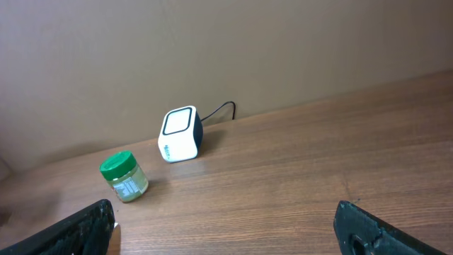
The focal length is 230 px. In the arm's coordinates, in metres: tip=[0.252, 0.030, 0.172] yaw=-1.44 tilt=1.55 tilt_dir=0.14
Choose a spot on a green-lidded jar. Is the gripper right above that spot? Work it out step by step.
Green-lidded jar: at (122, 172)
Where the gripper would land: below the image
Offset right in the image ≈ -0.241 m
Offset up in the image ≈ 0.277 m
Image right, in the arm's axes = (cos(yaw), sin(yaw)) = (cos(-1.44), sin(-1.44)) = (0.130, -0.991)
Image up, in the arm's axes = (-sin(yaw), cos(yaw)) = (0.991, 0.130)
Move = offset right × image right + offset up × image up = -0.241 × (0.130, -0.991) + 0.277 × (0.991, 0.130) = (0.243, 0.275) m
New position = tip + move = (0.252, 0.030) + (0.243, 0.275) = (0.495, 0.305) m
Distance to move = √(0.243² + 0.275²) = 0.367 m
Lined up (within 0.02 m)? 0.367 ≥ 0.02, so no
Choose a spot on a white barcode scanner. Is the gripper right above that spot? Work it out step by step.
White barcode scanner: at (181, 130)
Where the gripper would land: below the image
Offset right in the image ≈ -0.145 m
Offset up in the image ≈ 0.396 m
Image right, in the arm's axes = (cos(yaw), sin(yaw)) = (cos(-1.44), sin(-1.44)) = (0.130, -0.991)
Image up, in the arm's axes = (-sin(yaw), cos(yaw)) = (0.991, 0.130)
Move = offset right × image right + offset up × image up = -0.145 × (0.130, -0.991) + 0.396 × (0.991, 0.130) = (0.374, 0.195) m
New position = tip + move = (0.252, 0.030) + (0.374, 0.195) = (0.626, 0.225) m
Distance to move = √(0.374² + 0.195²) = 0.422 m
Lined up (within 0.02 m)? 0.422 ≥ 0.02, so no
